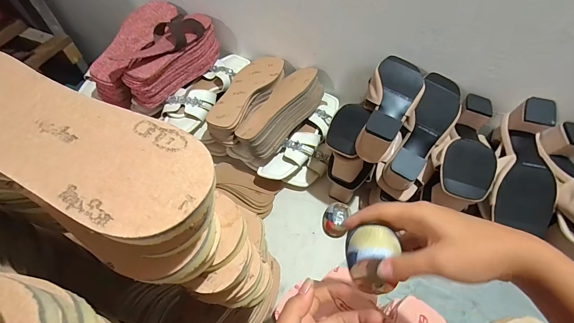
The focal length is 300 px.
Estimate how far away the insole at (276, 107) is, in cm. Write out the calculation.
Edge pixels: (235, 132), (318, 81)
Real size ≈ 20.8 cm
Apparent size = √((318 - 235)² + (132 - 81)²) = 97 px
Depth = focal length · real size / apparent size = 300 · 20.8 / 97 = 64.3 cm
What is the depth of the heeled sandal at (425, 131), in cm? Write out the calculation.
Edge pixels: (449, 79), (399, 190)
Real size ≈ 22.4 cm
Apparent size = √((449 - 399)² + (190 - 79)²) = 122 px
Depth = focal length · real size / apparent size = 300 · 22.4 / 122 = 55.1 cm
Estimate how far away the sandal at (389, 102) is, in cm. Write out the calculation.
Edge pixels: (408, 61), (362, 160)
Real size ≈ 19.3 cm
Apparent size = √((408 - 362)² + (160 - 61)²) = 109 px
Depth = focal length · real size / apparent size = 300 · 19.3 / 109 = 53.1 cm
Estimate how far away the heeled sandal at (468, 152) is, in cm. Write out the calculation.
Edge pixels: (468, 94), (464, 210)
Real size ≈ 20.9 cm
Apparent size = √((468 - 464)² + (210 - 94)²) = 116 px
Depth = focal length · real size / apparent size = 300 · 20.9 / 116 = 54.1 cm
